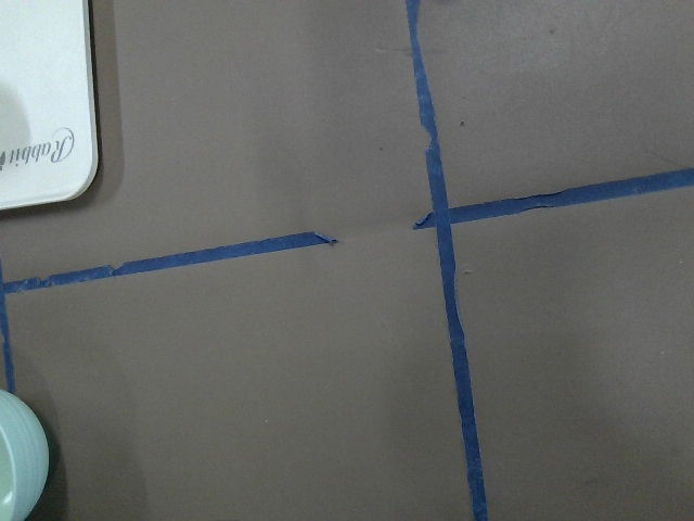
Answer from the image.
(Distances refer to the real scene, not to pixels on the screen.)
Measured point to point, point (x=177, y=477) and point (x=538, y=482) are 26.7 centimeters apart.
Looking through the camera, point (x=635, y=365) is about 29.3 centimeters away.
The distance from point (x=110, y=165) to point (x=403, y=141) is 24.4 centimeters.
